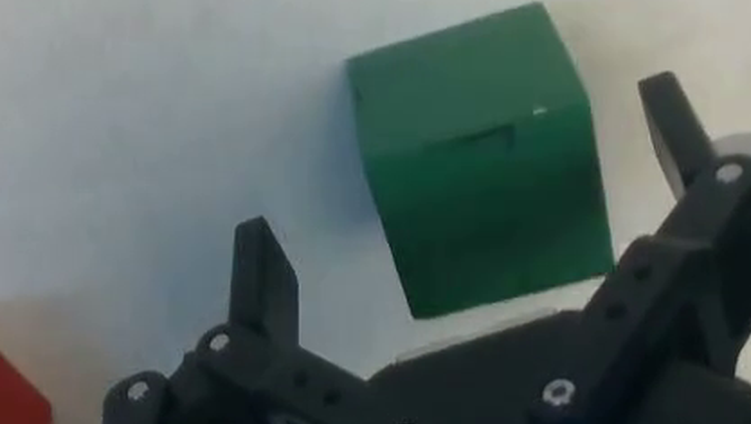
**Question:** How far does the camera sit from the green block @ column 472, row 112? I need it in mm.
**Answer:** About 238 millimetres

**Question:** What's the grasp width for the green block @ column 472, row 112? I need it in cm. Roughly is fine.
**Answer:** About 5 centimetres

